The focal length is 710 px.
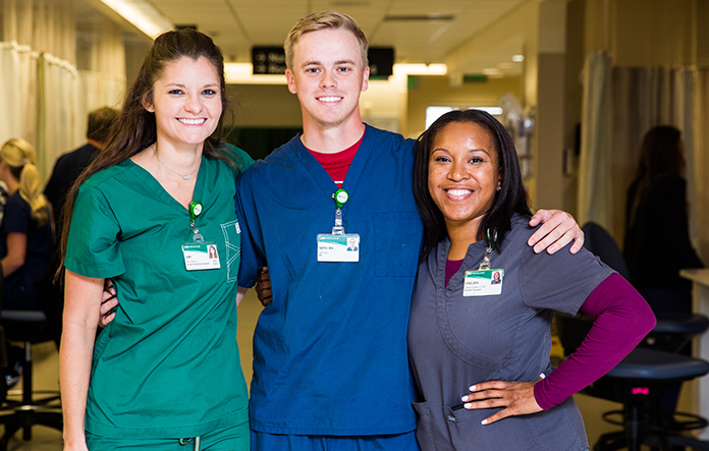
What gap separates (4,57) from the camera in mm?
5234

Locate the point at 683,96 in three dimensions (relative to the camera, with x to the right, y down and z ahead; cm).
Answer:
(266, -105, 577)

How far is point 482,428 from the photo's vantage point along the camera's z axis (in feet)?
5.10

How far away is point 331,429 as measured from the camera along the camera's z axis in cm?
156

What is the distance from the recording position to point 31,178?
155 inches

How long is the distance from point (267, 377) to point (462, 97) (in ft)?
41.2

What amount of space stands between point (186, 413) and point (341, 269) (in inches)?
17.8

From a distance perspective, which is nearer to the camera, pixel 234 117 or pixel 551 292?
pixel 551 292

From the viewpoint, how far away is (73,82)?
6.68 m

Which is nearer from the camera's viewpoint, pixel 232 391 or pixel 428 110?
pixel 232 391

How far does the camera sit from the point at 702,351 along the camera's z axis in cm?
362

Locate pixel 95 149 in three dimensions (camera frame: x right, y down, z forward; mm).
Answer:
(-1526, -450, 4135)

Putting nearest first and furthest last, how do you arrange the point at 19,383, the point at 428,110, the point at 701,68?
the point at 19,383, the point at 701,68, the point at 428,110

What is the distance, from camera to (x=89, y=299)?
148cm

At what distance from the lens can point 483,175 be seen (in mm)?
1582

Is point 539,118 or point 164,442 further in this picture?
point 539,118

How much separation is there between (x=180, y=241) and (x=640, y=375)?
201 cm

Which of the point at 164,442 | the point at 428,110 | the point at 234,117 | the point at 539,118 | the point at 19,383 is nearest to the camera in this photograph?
the point at 164,442

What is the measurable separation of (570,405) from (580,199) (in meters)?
4.72

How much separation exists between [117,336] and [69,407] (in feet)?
0.56

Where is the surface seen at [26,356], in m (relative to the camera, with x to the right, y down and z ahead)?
(-1.74, 0.70, 3.73)

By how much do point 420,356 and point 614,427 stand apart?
9.17 feet

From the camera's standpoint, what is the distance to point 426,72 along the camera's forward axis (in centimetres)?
1410
